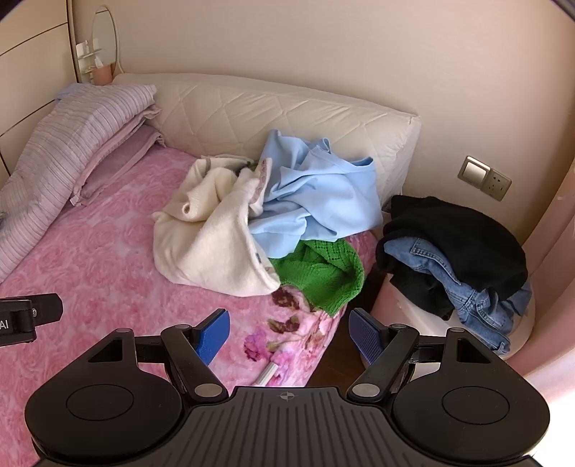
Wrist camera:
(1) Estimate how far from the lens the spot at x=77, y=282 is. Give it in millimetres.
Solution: Somewhere near 567 millimetres.
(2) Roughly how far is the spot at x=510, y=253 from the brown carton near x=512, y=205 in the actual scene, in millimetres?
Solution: I'd need a view that shows the brown carton, and this one doesn't.
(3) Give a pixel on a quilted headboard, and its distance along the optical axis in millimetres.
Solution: x=270, y=108, 689 millimetres
